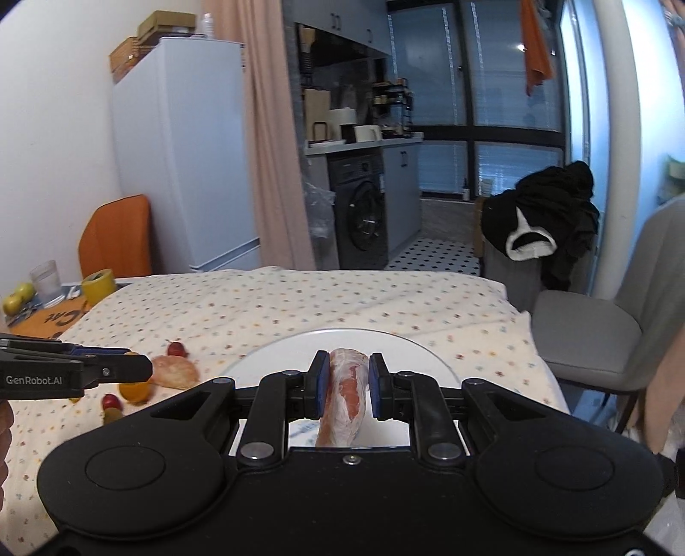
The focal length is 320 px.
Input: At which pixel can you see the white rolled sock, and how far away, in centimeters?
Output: No white rolled sock in this image
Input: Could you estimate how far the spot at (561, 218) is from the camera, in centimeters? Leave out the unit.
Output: 86.4
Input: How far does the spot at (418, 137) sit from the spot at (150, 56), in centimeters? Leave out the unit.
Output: 221.0
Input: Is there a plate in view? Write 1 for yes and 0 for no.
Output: 1
